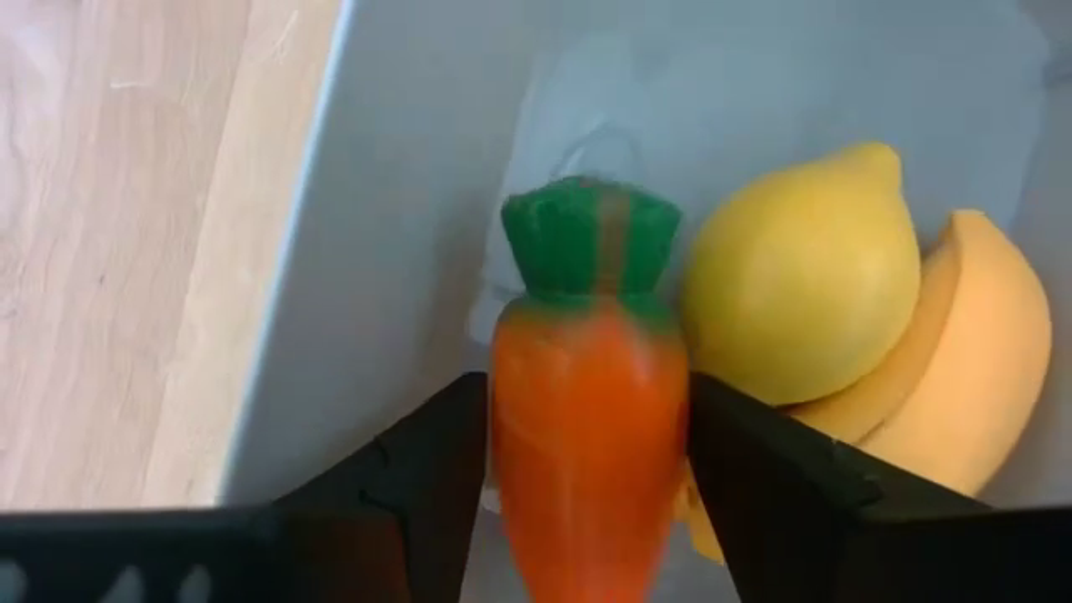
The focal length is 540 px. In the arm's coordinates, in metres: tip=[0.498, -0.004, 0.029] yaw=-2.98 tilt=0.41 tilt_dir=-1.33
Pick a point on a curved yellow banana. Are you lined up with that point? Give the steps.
Curved yellow banana: at (962, 362)
Spot straight below the gripper: (591, 401)
Gap right in the picture ≈ 0.071 m
Gap up in the picture ≈ 0.008 m
Picture right, in the arm's axes = (cos(yaw), sin(yaw)) = (cos(-2.98), sin(-2.98)) = (-0.987, -0.161)
Picture up, in the arm's axes = (-sin(yaw), cos(yaw)) = (0.161, -0.987)
Move = gap right · picture right + gap up · picture up = 0.071 · (-0.987, -0.161) + 0.008 · (0.161, -0.987) = (-0.069, -0.019) m
New position = tip + move = (0.498, -0.004) + (-0.069, -0.019) = (0.429, -0.023) m
Distance to move = √((-0.069)² + (-0.019)²) = 0.072 m
Lined up (within 0.02 m)? 0.072 ≥ 0.02, so no
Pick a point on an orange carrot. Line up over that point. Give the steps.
Orange carrot: at (585, 444)
Spot straight below the gripper: (591, 401)
Gap right in the picture ≈ -0.002 m
Gap up in the picture ≈ -0.004 m
Picture right, in the arm's axes = (cos(yaw), sin(yaw)) = (cos(-2.98), sin(-2.98)) = (-0.987, -0.161)
Picture up, in the arm's axes = (-sin(yaw), cos(yaw)) = (0.161, -0.987)
Move = gap right · picture right + gap up · picture up = -0.002 · (-0.987, -0.161) + (-0.004) · (0.161, -0.987) = (0.001, 0.004) m
New position = tip + move = (0.498, -0.004) + (0.001, 0.004) = (0.499, 0.000) m
Distance to move = √(0.001² + 0.004²) = 0.004 m
Lined up already (within 0.02 m)? 0.004 < 0.02, so yes
